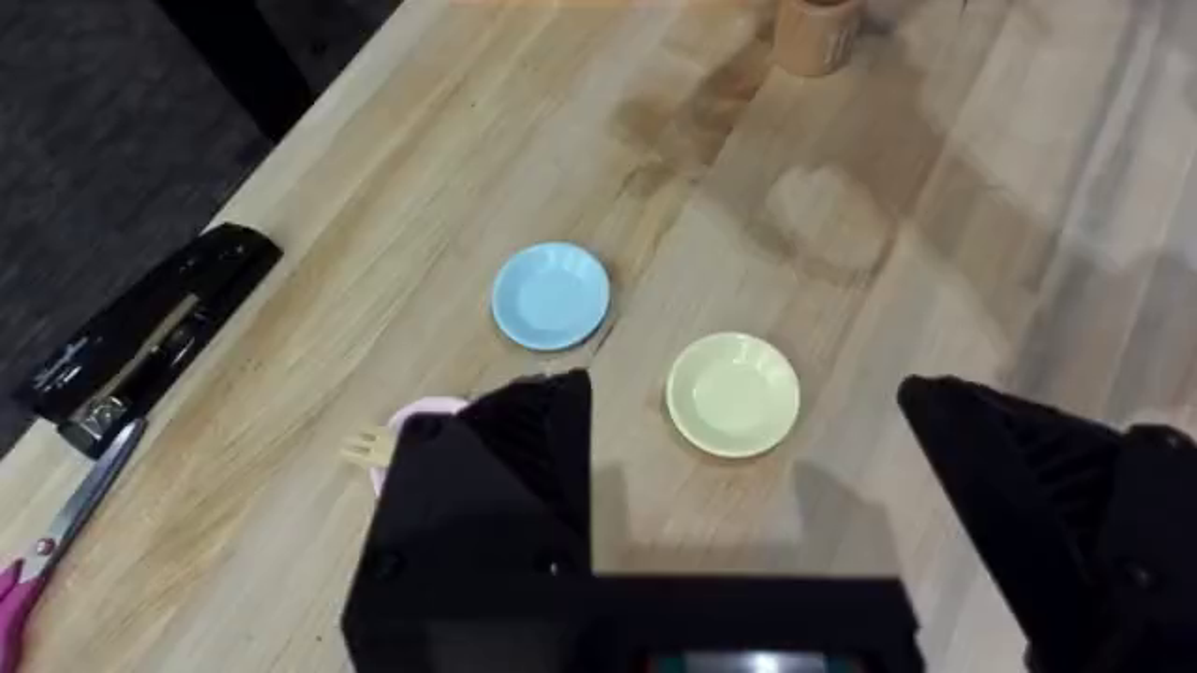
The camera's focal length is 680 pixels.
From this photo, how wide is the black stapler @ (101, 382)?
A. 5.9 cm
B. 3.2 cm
A
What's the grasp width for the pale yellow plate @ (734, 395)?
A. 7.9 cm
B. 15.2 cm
A
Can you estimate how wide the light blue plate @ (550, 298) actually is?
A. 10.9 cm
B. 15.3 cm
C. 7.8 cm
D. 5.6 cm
C
